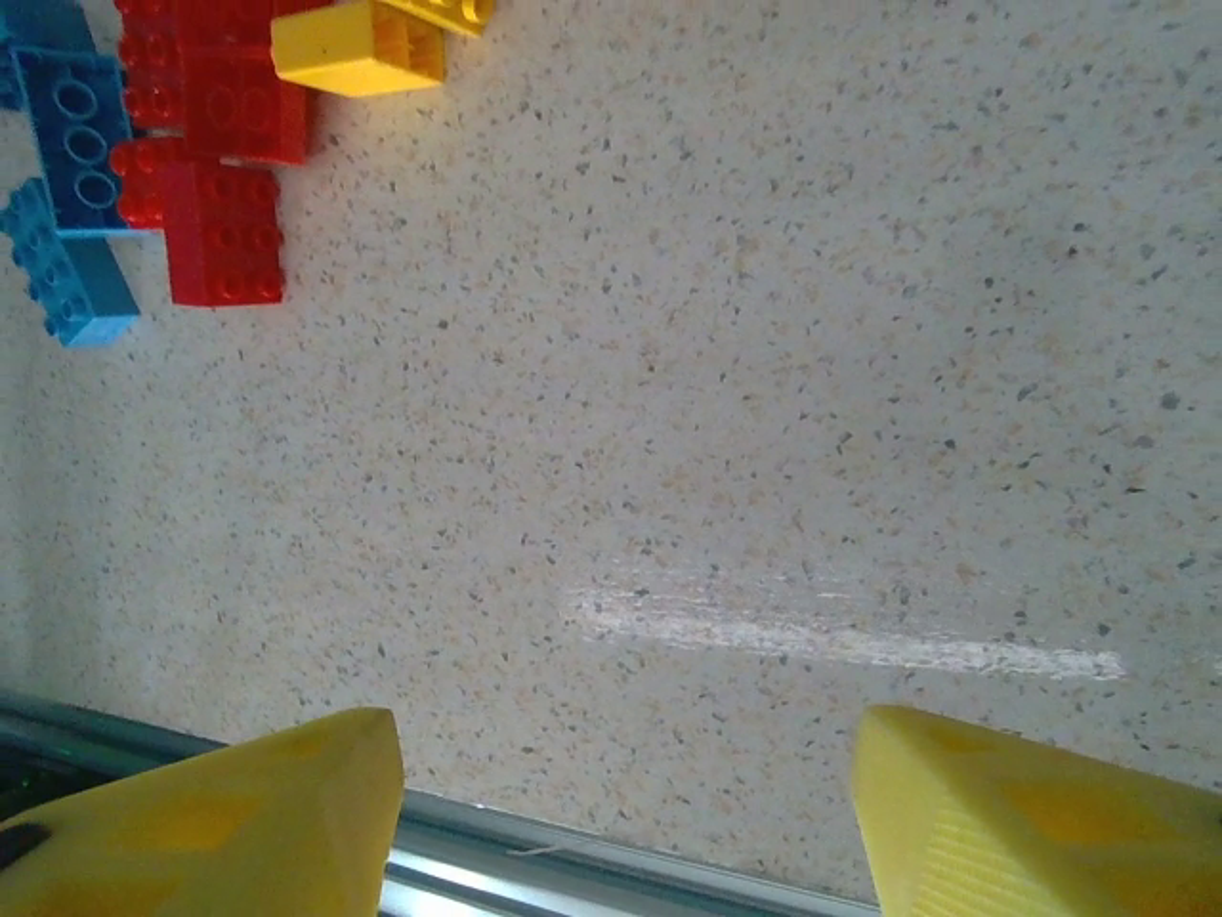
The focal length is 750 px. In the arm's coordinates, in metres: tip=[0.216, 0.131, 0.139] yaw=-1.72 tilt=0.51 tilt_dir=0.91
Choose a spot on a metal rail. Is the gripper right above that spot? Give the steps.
Metal rail: pixel (573, 870)
Going straight down, the gripper lands at: (829, 498)
Offset right in the picture ~ -0.090 m
Offset up in the picture ~ -0.159 m
Picture right, in the arm's axes = (cos(yaw), sin(yaw)) = (cos(-1.72), sin(-1.72)) = (-0.149, -0.989)
Picture up, in the arm's axes = (-sin(yaw), cos(yaw)) = (0.989, -0.149)
Move = offset right * picture right + offset up * picture up = -0.090 * (-0.149, -0.989) + (-0.159) * (0.989, -0.149) = (-0.144, 0.113) m
Target = tip + move = (0.216, 0.131) + (-0.144, 0.113) = (0.072, 0.244) m
Distance to move = sqrt((-0.144)**2 + 0.113**2) = 0.183 m
Lined up (within 0.02 m)? 0.183 >= 0.02, so no
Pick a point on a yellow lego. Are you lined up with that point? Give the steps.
Yellow lego: pixel (359, 48)
Going straight down, the gripper lands at: (829, 498)
Offset right in the picture ~ -0.125 m
Offset up in the picture ~ 0.124 m
Picture right, in the arm's axes = (cos(yaw), sin(yaw)) = (cos(-1.72), sin(-1.72)) = (-0.149, -0.989)
Picture up, in the arm's axes = (-sin(yaw), cos(yaw)) = (0.989, -0.149)
Move = offset right * picture right + offset up * picture up = -0.125 * (-0.149, -0.989) + 0.124 * (0.989, -0.149) = (0.141, 0.105) m
Target = tip + move = (0.216, 0.131) + (0.141, 0.105) = (0.357, 0.236) m
Distance to move = sqrt(0.141**2 + 0.105**2) = 0.176 m
Lined up (within 0.02 m)? 0.176 >= 0.02, so no
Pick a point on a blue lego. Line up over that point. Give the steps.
Blue lego: pixel (71, 132)
Going straight down, the gripper lands at: (829, 498)
Offset right in the picture ~ -0.275 m
Offset up in the picture ~ 0.119 m
Picture right, in the arm's axes = (cos(yaw), sin(yaw)) = (cos(-1.72), sin(-1.72)) = (-0.149, -0.989)
Picture up, in the arm's axes = (-sin(yaw), cos(yaw)) = (0.989, -0.149)
Move = offset right * picture right + offset up * picture up = -0.275 * (-0.149, -0.989) + 0.119 * (0.989, -0.149) = (0.159, 0.254) m
Target = tip + move = (0.216, 0.131) + (0.159, 0.254) = (0.375, 0.385) m
Distance to move = sqrt(0.159**2 + 0.254**2) = 0.300 m
Lined up to begin with (within 0.02 m)? 0.300 >= 0.02, so no
